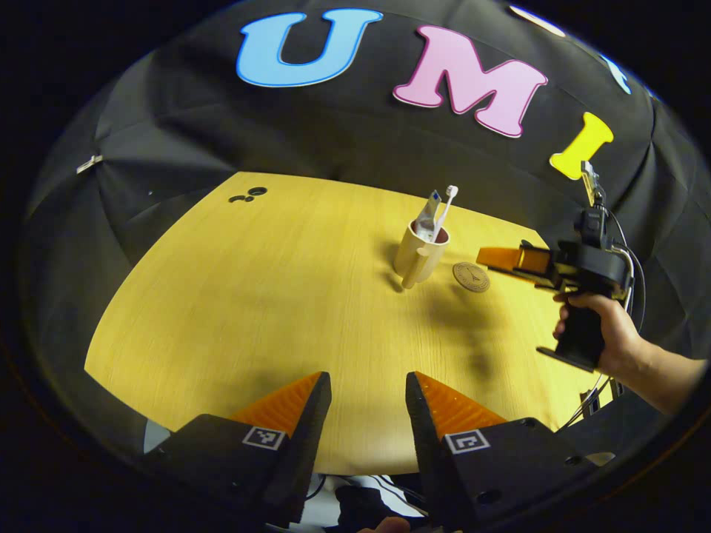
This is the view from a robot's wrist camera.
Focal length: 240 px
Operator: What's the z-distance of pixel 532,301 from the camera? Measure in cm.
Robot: About 43.9 cm
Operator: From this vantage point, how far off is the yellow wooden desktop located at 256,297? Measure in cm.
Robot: About 34.6 cm
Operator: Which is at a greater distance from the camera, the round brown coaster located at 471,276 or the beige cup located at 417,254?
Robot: The round brown coaster
